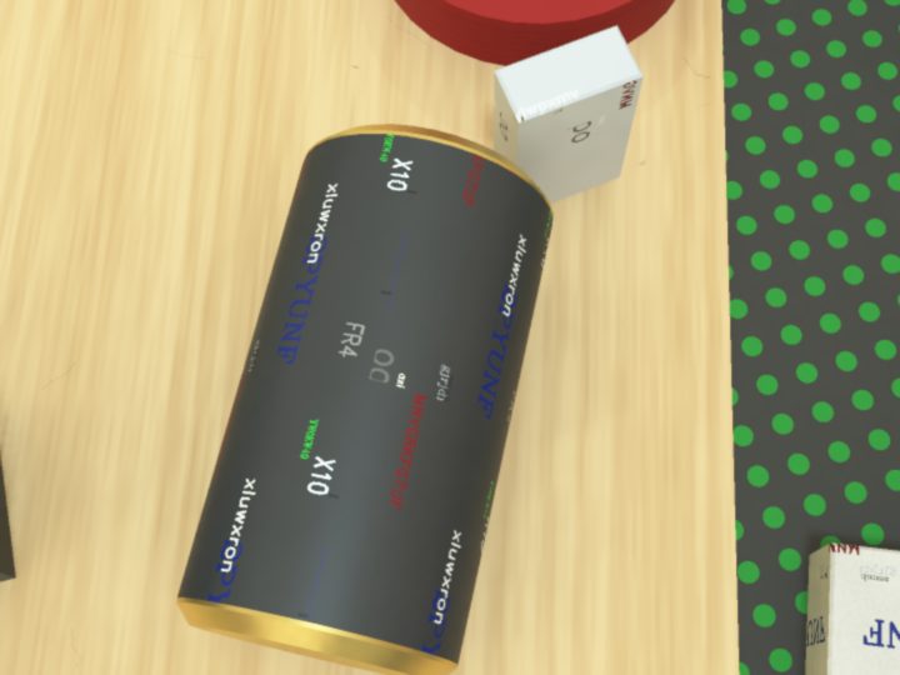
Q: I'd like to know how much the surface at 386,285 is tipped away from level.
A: approximately 0 deg
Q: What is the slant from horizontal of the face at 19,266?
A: approximately 0 deg
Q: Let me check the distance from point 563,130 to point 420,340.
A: approximately 7 centimeters
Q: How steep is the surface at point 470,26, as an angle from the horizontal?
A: approximately 90 deg
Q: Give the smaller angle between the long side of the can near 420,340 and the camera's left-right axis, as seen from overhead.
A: approximately 77 deg
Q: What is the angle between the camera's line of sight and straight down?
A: approximately 18 deg
